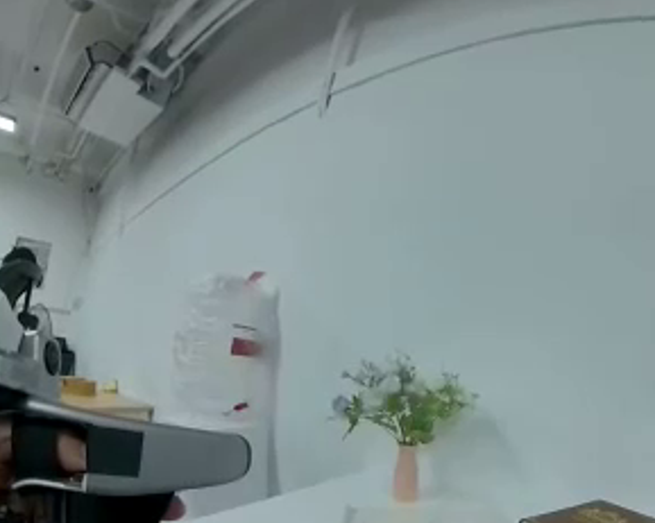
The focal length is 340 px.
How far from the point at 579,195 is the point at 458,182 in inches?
13.68

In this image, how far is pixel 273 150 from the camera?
5.829ft

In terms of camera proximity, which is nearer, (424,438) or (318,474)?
(424,438)

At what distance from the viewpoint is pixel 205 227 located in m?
2.054

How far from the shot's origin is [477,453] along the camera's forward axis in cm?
67.1

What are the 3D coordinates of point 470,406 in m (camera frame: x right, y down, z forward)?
(0.332, 0.345, 0.725)

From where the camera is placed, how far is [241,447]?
0.160 metres

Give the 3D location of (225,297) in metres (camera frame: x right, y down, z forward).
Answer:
(-0.362, 0.117, 1.286)

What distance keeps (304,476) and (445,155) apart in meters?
1.143

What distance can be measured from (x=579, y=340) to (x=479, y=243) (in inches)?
14.52

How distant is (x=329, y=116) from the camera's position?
5.072 feet

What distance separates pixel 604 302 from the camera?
585 millimetres

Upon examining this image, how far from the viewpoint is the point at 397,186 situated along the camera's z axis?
1.126 m

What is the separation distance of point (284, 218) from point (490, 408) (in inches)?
43.80

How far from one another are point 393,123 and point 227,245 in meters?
0.968

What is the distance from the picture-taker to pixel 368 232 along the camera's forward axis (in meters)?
1.150

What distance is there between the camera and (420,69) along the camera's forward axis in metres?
1.279

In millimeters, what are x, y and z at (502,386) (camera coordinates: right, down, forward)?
(396, 281, 687)

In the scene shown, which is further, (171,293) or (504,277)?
(171,293)

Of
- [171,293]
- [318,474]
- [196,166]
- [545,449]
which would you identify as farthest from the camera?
[196,166]

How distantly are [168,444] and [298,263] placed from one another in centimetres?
122.0

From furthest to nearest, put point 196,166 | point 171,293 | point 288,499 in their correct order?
point 196,166, point 171,293, point 288,499

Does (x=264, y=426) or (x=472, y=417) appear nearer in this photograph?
(x=472, y=417)
